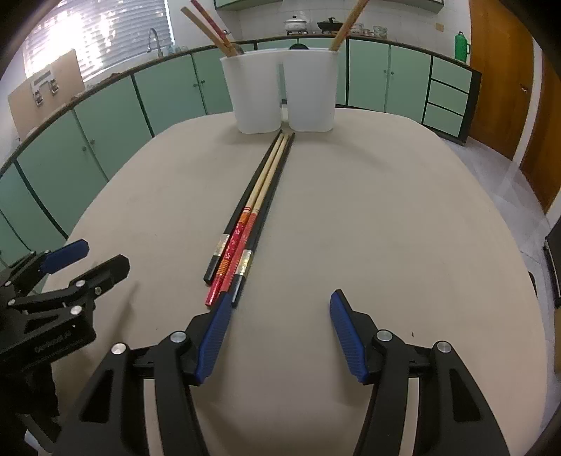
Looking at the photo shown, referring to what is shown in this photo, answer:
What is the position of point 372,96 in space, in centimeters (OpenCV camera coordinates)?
(82.0, -126.2, 148.5)

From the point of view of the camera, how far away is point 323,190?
188 millimetres

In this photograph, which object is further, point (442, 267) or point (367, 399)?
point (442, 267)

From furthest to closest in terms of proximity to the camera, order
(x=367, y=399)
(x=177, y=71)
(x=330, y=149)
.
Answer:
(x=177, y=71), (x=330, y=149), (x=367, y=399)

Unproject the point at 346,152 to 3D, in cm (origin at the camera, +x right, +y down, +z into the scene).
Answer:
(7.8, -10.2, 23.0)

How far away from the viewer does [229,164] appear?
0.233m

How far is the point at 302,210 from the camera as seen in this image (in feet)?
0.573

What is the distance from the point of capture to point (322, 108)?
0.794 feet

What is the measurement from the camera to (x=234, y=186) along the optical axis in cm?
20.4

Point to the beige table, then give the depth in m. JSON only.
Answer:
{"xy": [385, 217], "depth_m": 0.162}

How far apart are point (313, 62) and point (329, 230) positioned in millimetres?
200

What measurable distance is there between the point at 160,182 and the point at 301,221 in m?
0.189

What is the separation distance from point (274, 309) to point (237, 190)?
0.123 meters

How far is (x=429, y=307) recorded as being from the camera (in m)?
0.110

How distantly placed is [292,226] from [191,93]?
1.636 m

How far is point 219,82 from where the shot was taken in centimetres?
139.3

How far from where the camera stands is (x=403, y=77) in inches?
46.67

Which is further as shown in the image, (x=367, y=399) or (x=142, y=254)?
(x=142, y=254)
